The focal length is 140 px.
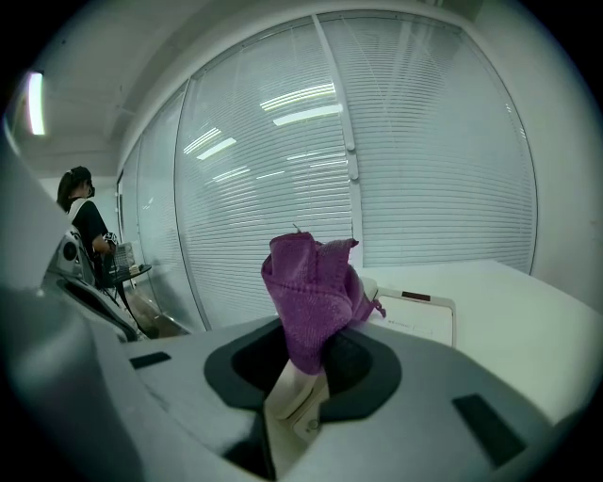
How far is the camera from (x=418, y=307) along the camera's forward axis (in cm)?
15.0

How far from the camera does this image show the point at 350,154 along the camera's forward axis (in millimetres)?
438

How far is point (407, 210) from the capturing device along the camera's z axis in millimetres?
432

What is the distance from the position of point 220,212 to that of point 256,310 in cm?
56.0

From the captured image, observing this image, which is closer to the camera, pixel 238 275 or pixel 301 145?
pixel 301 145

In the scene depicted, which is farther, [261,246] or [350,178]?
[261,246]

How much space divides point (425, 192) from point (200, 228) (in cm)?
109.1

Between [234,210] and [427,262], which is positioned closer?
[427,262]

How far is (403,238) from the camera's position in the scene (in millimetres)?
454

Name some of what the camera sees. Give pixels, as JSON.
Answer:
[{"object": "cloth", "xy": [310, 281]}, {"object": "person", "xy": [85, 221]}]

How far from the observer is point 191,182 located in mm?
691

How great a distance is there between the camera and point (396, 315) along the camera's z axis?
15.3 centimetres

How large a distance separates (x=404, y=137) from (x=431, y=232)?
14.19 inches

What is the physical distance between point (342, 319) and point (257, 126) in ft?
2.473

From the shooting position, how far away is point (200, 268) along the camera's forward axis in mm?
799

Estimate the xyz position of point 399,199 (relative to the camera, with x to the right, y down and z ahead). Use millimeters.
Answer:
(347, -148, 435)

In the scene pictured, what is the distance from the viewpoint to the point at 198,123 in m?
0.615

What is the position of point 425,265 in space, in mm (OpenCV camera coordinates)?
(482, 98, 443)
